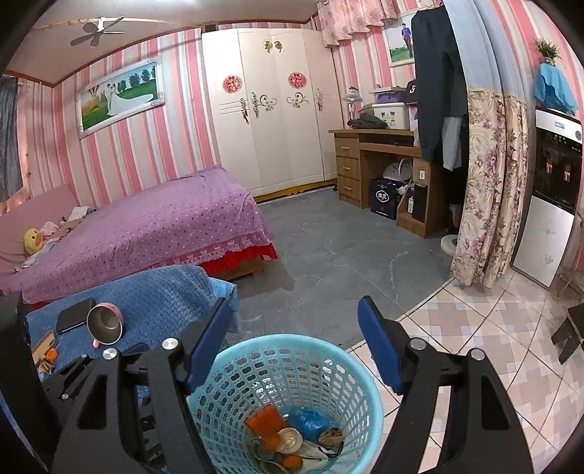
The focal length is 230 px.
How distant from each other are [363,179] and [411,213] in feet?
1.813

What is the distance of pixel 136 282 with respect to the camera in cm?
45.2

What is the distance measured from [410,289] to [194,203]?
3.895 feet

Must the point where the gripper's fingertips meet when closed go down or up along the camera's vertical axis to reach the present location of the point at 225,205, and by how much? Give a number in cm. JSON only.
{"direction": "up", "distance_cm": 20.3}

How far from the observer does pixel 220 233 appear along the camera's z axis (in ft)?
3.482

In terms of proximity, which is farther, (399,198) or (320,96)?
(320,96)

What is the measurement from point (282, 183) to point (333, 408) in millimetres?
2437

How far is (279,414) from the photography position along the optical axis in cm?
35.4

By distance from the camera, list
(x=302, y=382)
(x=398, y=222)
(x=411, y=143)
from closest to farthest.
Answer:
(x=302, y=382) < (x=411, y=143) < (x=398, y=222)

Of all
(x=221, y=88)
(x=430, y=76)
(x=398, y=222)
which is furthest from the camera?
(x=221, y=88)

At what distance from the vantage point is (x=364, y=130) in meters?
1.580

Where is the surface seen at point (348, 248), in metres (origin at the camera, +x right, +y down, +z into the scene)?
(0.360, 0.056, 1.441)

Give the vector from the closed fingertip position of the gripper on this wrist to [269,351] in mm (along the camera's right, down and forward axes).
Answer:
(-37, 136, 186)

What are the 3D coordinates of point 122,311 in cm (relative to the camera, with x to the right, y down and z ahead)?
(-37.7, 15.8, 37.5)

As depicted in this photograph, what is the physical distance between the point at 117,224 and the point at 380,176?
2.104m

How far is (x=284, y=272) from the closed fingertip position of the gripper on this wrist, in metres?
1.199

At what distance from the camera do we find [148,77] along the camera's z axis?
1.841m

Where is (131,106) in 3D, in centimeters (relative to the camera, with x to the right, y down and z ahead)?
(-203.5, -168.4, 191.3)

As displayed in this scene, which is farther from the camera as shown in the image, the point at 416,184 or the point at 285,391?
the point at 416,184

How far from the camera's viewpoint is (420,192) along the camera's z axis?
1.337 meters

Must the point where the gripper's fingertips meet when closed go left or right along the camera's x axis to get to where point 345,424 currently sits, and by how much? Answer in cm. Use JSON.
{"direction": "right", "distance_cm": 9.2}

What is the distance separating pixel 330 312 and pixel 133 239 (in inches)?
39.74

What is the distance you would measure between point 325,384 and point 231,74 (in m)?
2.597

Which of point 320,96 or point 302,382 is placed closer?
point 302,382

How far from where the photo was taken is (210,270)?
111.9 cm

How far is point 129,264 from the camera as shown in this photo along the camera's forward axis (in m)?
0.916

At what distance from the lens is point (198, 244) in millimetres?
1037
